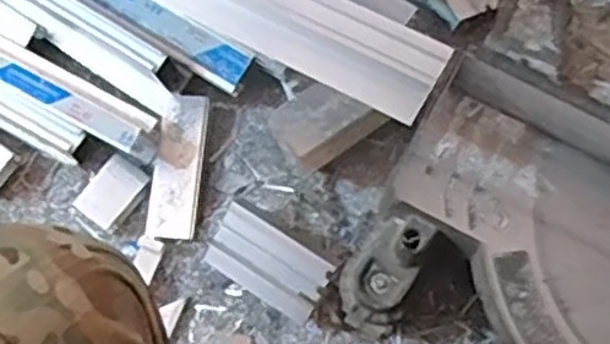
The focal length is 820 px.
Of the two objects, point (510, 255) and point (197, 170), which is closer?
point (510, 255)

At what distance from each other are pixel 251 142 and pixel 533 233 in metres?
0.29

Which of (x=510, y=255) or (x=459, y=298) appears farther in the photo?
(x=459, y=298)

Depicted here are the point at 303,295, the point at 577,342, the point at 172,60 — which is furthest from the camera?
the point at 172,60

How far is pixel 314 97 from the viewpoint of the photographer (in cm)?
71.6

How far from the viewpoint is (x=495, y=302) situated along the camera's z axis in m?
0.62

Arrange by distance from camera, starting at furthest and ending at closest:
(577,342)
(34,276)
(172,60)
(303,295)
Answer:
(172,60)
(303,295)
(577,342)
(34,276)

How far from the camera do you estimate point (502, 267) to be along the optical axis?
2.046ft

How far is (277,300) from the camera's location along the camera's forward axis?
73.0cm

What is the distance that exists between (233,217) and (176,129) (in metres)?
0.12

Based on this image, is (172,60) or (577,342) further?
(172,60)

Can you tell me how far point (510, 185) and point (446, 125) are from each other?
0.07 meters

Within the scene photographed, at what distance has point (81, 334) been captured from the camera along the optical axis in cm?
34.1

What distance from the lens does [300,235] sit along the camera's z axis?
0.75 metres

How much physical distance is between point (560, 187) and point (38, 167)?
1.598 ft

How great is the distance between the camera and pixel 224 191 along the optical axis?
0.79m

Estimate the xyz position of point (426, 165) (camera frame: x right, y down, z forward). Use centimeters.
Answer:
(9.6, -0.5, 64.6)

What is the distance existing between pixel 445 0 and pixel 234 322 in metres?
0.36

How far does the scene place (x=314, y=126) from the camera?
0.70m

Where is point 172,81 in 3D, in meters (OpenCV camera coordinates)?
(-0.128, -0.087, 0.796)

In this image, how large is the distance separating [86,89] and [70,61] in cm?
6.0

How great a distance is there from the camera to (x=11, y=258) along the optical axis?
349mm

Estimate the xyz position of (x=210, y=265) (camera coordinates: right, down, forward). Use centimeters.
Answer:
(-8.6, 8.5, 75.1)
